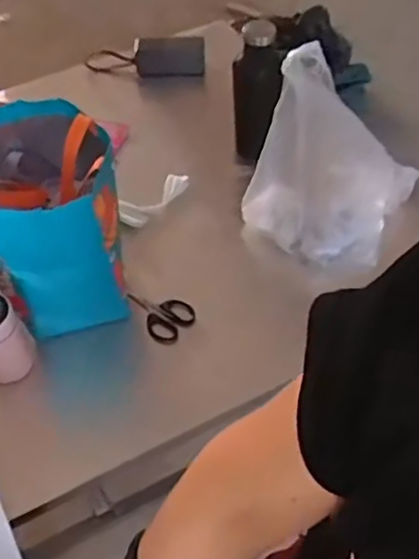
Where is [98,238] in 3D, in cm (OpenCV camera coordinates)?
(-13.1, -4.9, 77.8)

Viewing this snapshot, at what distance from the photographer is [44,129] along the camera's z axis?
2.853ft

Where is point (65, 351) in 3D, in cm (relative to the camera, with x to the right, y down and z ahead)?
(-21.5, 10.8, 97.7)

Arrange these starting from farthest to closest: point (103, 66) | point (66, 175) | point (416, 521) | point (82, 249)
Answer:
point (103, 66)
point (66, 175)
point (82, 249)
point (416, 521)

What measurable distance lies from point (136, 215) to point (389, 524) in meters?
0.802

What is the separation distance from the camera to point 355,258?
3.184ft

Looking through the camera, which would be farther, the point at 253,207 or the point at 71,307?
the point at 253,207

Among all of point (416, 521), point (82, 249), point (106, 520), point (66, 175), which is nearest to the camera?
point (416, 521)

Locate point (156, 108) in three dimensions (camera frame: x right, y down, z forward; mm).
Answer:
(-108, -347, 1347)

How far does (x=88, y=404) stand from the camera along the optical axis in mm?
1010

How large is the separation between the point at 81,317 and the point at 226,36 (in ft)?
2.494

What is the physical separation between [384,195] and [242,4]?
177.8cm

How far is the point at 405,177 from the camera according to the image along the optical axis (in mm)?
998

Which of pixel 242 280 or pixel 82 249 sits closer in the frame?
pixel 82 249

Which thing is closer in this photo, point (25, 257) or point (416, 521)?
point (416, 521)

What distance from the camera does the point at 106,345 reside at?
970 mm

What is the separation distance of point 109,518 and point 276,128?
0.633 m

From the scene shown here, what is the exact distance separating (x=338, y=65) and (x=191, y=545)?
5.531 feet

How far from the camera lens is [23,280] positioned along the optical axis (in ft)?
2.709

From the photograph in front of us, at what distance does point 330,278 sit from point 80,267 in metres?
0.381

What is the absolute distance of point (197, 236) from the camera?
103.8 centimetres

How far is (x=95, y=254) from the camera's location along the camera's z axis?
79.6 cm

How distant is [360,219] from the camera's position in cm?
98.2
